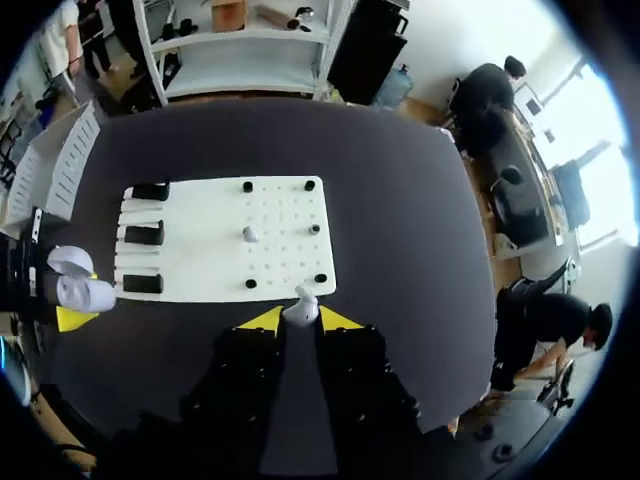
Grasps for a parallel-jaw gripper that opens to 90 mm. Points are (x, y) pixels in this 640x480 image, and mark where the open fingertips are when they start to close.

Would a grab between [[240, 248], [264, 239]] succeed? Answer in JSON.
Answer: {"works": true}

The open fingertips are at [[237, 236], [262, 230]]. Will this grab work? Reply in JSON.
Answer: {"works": true}

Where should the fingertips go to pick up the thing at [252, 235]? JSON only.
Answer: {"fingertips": [[237, 243], [265, 235]]}

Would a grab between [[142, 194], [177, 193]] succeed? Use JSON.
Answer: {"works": false, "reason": "finger_hits_object"}

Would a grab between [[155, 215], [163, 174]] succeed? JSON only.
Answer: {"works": true}

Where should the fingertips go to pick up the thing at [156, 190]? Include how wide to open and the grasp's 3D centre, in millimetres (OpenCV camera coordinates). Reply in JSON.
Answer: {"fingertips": [[153, 208], [157, 181]], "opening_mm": 41, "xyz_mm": [-206, -52, 229]}

